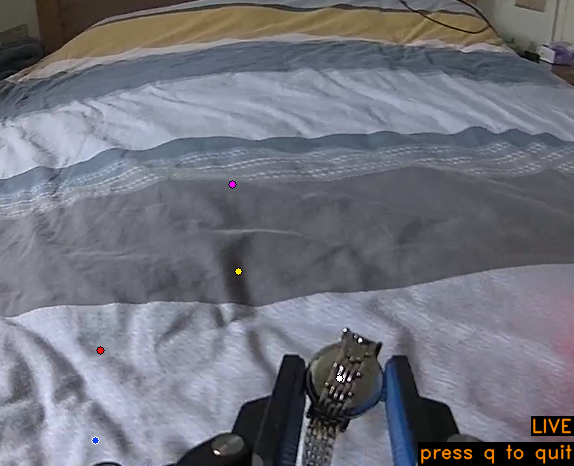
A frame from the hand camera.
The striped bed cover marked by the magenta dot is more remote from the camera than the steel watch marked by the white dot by 10.8 inches.
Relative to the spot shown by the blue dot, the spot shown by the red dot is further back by 2.1 inches.
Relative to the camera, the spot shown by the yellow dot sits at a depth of 11.3 inches.
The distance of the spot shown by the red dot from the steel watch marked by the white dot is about 7.5 inches.
